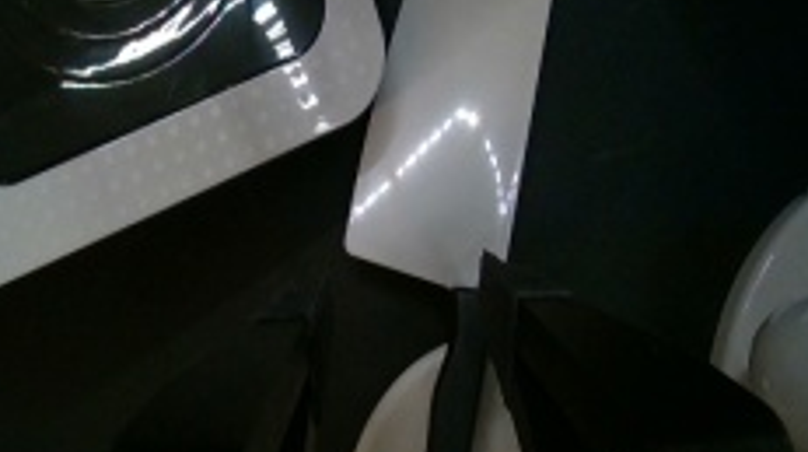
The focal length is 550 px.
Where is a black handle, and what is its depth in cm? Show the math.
Position in the image: (466, 411)
Endpoints: (436, 399), (477, 409)
Span in pixels = √((477 - 436)² + (409 - 399)²) = 42 px
Actual span ≈ 1.3 cm
Distance from the camera = focal length · actual span / span in pixels = 550 · 1.3 / 42 = 17.0 cm
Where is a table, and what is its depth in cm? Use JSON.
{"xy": [680, 96], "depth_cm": 17.9}
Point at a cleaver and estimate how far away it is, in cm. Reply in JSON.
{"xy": [456, 75], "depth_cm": 18.6}
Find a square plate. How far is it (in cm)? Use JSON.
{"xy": [180, 145], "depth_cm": 16.6}
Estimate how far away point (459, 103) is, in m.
0.185
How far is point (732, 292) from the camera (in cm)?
17.1
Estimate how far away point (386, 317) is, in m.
0.182
